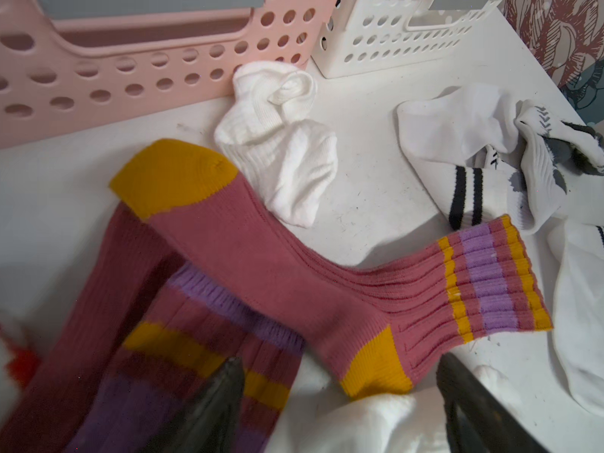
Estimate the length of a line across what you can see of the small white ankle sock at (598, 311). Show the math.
Physical size ≈ 18.6 cm
Edges: (594, 226), (603, 416)
Apparent size = √((603 − 594)² + (416 − 226)²) = 190 px
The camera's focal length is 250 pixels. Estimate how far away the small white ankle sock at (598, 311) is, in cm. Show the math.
Depth = focal length × physical size / apparent size = 250 × 18.6 / 190 = 24.5 cm
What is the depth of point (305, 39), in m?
0.174
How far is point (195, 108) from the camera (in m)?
0.167
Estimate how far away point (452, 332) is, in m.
0.176
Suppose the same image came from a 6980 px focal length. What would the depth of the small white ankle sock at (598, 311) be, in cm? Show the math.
Depth = focal length × physical size / apparent size = 6980 × 18.6 / 190 = 683.3 cm
